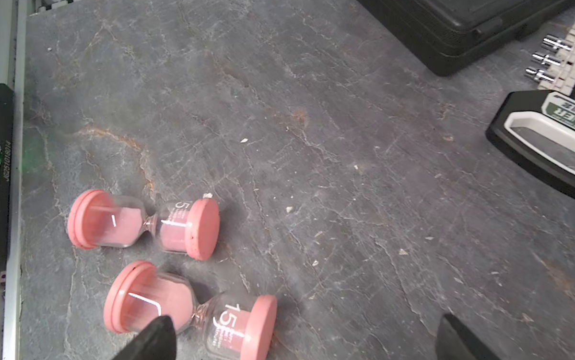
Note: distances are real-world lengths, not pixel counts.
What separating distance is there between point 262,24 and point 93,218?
26.9 centimetres

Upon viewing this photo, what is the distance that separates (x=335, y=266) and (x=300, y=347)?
0.057 m

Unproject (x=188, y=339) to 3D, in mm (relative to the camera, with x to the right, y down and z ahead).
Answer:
(-68, 103, 238)

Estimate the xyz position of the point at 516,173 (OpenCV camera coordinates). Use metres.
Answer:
(0.198, -0.006, 0.265)

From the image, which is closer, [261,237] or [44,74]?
[261,237]

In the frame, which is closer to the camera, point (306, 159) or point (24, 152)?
point (306, 159)

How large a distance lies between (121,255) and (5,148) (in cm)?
16.8

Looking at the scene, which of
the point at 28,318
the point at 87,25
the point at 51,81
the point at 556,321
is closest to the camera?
the point at 556,321

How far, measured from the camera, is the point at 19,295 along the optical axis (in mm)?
265

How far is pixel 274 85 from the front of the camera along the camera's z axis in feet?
1.111

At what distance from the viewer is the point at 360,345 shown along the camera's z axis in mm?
223

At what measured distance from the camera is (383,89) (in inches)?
12.69

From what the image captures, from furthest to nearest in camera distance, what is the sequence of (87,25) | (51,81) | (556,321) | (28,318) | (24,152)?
(87,25)
(51,81)
(24,152)
(28,318)
(556,321)

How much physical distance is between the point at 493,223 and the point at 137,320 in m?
0.268

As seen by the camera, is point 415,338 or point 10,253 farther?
point 10,253

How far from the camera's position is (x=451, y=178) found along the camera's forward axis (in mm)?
270

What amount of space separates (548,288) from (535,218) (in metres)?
0.051

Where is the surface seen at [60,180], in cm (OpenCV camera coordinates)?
(-20.7, -0.1, 31.0)

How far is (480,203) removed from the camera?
0.844ft

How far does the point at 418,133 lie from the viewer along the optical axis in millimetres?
293

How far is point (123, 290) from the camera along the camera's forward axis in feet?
0.708

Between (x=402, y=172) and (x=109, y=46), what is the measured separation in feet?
1.190

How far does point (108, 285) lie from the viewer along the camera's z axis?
26.0 centimetres
